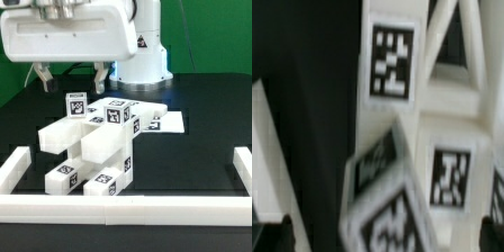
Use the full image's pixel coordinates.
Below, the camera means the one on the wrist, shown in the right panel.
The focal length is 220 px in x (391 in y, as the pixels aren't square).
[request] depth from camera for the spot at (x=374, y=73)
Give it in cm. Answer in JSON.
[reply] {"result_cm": 11}
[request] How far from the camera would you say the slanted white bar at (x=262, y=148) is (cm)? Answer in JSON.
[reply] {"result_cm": 18}
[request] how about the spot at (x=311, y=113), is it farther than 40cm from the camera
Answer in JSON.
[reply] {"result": false}
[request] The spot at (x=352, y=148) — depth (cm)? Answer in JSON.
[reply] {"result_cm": 22}
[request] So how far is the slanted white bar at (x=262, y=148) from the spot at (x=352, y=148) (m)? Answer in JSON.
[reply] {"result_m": 0.08}
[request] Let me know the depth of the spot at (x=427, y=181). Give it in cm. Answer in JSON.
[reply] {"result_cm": 12}
